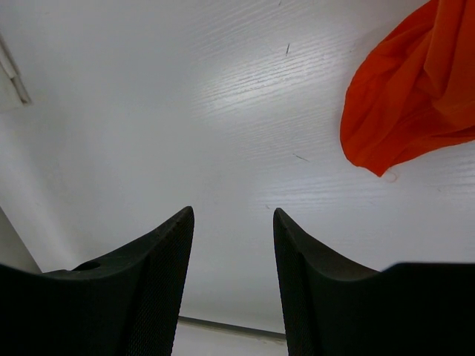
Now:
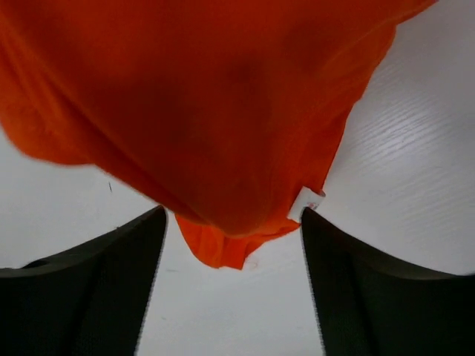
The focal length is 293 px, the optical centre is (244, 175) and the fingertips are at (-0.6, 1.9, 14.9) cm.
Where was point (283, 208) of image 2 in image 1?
out of view
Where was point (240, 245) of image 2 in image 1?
[398, 145]
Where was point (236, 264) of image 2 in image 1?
[378, 169]
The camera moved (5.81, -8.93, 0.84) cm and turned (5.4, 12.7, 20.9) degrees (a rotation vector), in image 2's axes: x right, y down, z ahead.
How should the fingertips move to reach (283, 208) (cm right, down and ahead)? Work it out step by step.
Same point in image 1: out of view, so can't triangulate
Depth by eye ~ 16.8 cm
Right of the camera = (x - centre x) * depth / focal length = (283 - 244) * 16.8 / 293 = 2.2 cm
Down from the camera = (y - centre y) * depth / focal length = (208 - 175) * 16.8 / 293 = 1.9 cm
From the fingertips = (right, down, depth) - fingertips = (2.2, 1.9, 16.8) - (-0.6, 1.9, 14.9) = (2.8, 0.0, 1.9) cm
Would closing now pinch that exact spot? maybe
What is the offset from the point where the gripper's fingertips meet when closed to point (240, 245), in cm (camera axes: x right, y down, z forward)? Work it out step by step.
Same point in image 1: (398, 145)
Lens distortion: small
Corrected for the turn = (398, 145) rotated by (-5.4, -12.7, -20.9) degrees = (309, 136)
Parallax in y = 136 - 245 = -109 px
Pixels from centre = 136 - 175 = -39 px
Depth = (focal length * move down - pixels from centre * move ahead) / parallax = (293 * (-8.93) - (-39) * 0.84) / (-109) = (-2616.49 - (-32.76)) / (-109) = -2583.73 / (-109) = 23.7 cm
Right of the camera = (x - centre x) * depth / focal length = (240 - 244) * 23.7 / 293 = -0.3 cm
Down from the camera = (y - centre y) * depth / focal length = (245 - 175) * 23.7 / 293 = 5.7 cm
From the fingertips = (right, down, depth) - fingertips = (-0.3, 5.7, 23.7) - (-0.6, 1.9, 14.9) = (0.3, 3.8, 8.8) cm
Would closing now pinch that exact spot? no
